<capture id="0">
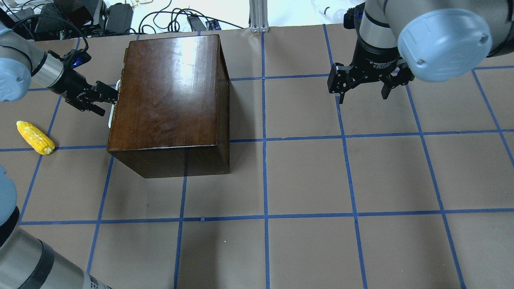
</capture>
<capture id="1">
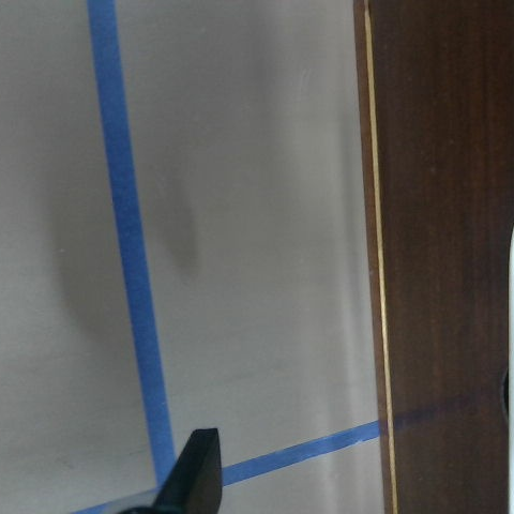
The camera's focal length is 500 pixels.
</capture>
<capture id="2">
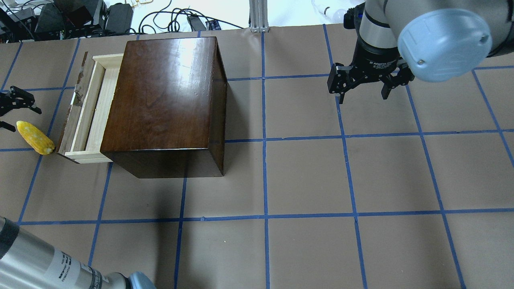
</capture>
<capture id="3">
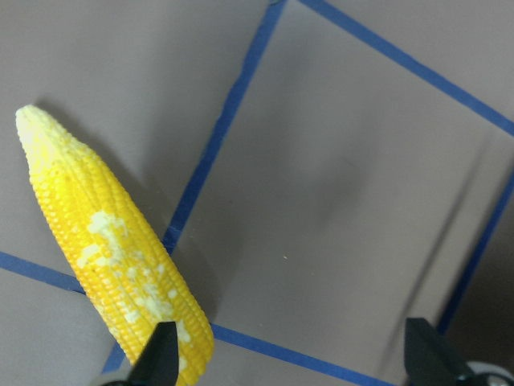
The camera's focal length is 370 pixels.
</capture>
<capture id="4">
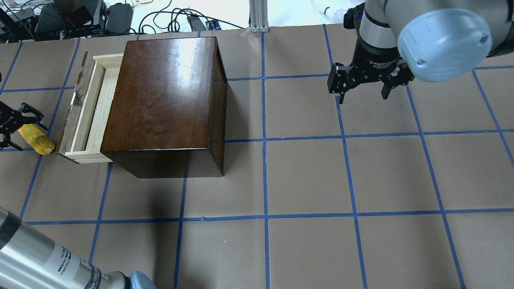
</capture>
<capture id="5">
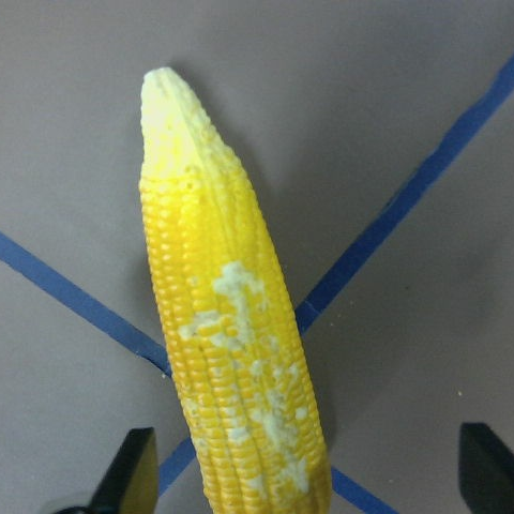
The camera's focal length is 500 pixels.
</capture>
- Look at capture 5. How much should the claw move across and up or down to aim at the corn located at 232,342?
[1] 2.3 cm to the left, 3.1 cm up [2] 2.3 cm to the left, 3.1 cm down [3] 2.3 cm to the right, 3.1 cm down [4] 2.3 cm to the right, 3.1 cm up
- 1
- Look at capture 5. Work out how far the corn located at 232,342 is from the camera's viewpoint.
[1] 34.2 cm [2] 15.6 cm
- 2
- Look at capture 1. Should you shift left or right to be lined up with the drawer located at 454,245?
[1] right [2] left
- 1
